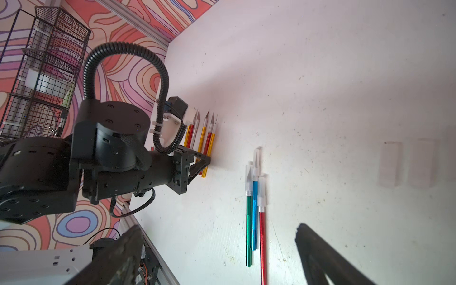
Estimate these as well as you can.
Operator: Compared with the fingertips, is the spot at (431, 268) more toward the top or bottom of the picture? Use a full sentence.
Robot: The spot at (431, 268) is nearer the bottom of the picture than the fingertips.
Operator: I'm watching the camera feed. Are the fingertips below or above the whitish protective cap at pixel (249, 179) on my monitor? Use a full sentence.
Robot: In the picture, the fingertips are below the whitish protective cap at pixel (249, 179).
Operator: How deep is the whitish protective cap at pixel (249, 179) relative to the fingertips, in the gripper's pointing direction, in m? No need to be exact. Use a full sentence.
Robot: The gripper's remaining advance to be level with the whitish protective cap at pixel (249, 179) is 0.15 meters.
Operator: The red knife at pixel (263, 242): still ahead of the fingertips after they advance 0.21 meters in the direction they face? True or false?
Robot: False.
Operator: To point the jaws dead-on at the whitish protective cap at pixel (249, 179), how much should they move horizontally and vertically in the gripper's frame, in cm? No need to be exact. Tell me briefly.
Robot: Move the gripper 5 centimeters right and 8 centimeters down.
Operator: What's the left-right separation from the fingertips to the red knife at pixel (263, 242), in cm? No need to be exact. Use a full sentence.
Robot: The lateral shift required before the jaws line up with the red knife at pixel (263, 242) is 6 centimeters right.
